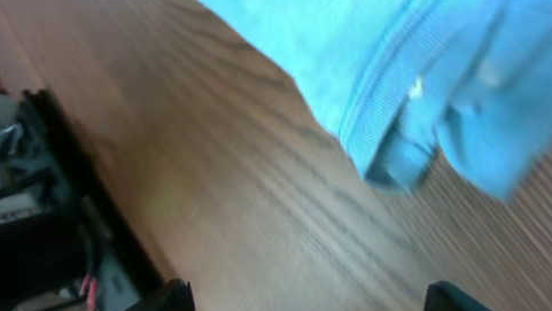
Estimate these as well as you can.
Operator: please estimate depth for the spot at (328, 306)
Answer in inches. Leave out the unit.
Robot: 9.1
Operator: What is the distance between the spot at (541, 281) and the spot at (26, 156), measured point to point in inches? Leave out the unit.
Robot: 16.5
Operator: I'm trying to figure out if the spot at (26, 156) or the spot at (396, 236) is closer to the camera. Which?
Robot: spot at (396, 236)
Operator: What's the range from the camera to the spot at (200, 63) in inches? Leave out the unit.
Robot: 10.4
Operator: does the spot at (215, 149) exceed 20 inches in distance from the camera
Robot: No.
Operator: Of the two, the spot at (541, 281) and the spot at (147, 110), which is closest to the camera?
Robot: spot at (541, 281)
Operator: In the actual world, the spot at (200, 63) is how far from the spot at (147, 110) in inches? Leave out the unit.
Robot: 2.7
